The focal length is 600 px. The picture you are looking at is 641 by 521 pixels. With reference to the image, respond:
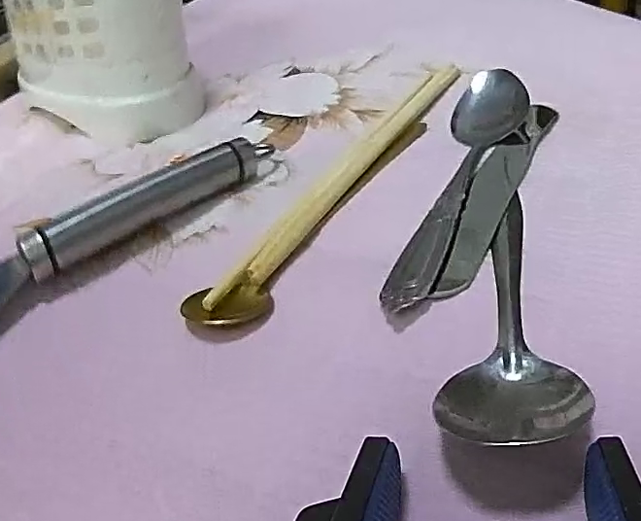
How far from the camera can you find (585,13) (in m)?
0.403

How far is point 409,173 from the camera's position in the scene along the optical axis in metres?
0.236

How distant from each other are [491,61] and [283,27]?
0.504ft

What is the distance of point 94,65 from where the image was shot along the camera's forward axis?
0.279 m

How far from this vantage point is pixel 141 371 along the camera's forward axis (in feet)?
0.549

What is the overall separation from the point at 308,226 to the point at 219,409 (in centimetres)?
8.2

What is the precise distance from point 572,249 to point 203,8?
396 mm

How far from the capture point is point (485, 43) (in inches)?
13.72

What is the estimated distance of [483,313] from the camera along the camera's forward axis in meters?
0.162

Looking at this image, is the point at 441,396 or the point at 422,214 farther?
the point at 422,214

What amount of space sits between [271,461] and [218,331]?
52mm

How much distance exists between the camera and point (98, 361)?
173mm

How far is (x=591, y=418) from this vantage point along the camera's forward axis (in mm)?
128

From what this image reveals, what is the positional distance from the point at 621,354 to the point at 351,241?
0.321 ft

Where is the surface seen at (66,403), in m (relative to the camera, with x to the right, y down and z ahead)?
(-0.076, 0.039, 0.161)

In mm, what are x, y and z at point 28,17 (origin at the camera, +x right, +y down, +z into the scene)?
(-173, -134, 289)

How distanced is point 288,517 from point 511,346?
6.6cm

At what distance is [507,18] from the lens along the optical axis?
38.7 cm

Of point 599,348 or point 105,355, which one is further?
point 105,355

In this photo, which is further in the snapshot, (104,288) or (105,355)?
(104,288)

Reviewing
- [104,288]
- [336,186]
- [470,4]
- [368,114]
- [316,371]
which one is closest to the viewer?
[316,371]

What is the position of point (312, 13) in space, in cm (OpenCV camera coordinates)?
(-1.4, -18.1, 41.7)

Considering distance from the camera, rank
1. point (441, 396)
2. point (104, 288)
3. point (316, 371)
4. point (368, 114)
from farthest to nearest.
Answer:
point (368, 114) → point (104, 288) → point (316, 371) → point (441, 396)
